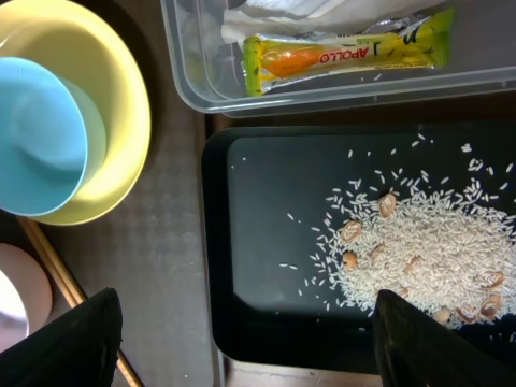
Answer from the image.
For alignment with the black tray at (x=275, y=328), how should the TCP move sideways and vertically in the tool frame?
Right by 1.1 inches, then down by 6.6 inches.

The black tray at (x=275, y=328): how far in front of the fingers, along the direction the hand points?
6.3 inches.

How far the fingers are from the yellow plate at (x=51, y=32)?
11.9 inches.

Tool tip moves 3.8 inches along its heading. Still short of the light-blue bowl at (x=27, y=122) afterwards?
Yes.

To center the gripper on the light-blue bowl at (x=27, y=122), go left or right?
Left.

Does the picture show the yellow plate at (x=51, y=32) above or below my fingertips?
Above.

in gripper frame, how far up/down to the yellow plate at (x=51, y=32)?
Up by 2.8 inches.

